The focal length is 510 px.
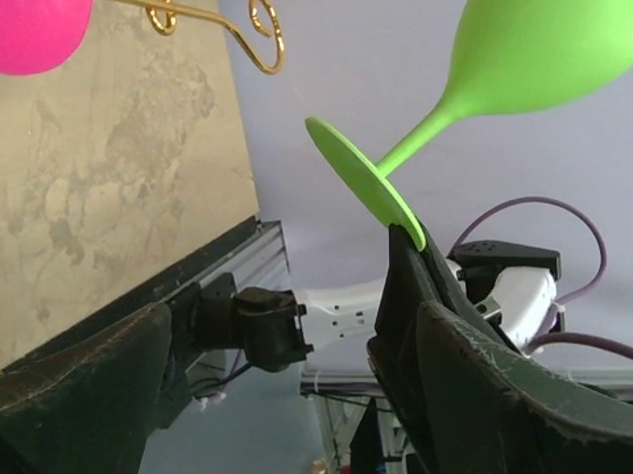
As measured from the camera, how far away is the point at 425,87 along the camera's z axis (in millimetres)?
751

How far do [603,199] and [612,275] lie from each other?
118 mm

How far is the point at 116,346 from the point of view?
0.351 ft

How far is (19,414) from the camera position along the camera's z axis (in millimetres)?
72

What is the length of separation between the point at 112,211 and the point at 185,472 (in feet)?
1.034

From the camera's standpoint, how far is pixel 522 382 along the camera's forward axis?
0.085 metres

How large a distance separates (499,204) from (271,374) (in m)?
0.446

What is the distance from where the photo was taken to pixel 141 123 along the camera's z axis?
0.589 meters

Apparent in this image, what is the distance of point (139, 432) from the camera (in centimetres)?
12.1

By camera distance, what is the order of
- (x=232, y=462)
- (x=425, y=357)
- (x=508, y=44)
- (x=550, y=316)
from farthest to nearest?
(x=232, y=462) → (x=550, y=316) → (x=508, y=44) → (x=425, y=357)

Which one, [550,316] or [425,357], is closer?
[425,357]

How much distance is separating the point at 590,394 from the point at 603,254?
0.751 meters

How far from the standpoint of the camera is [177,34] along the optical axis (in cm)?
66.8

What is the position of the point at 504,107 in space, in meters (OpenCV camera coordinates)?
(0.081, -0.056, 0.218)

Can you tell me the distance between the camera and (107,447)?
0.103 metres

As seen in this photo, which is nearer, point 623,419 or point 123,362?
point 623,419

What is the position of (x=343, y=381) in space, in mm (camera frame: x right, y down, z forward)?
(49, 260, 930)

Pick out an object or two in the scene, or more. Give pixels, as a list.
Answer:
- green glass [576,9]
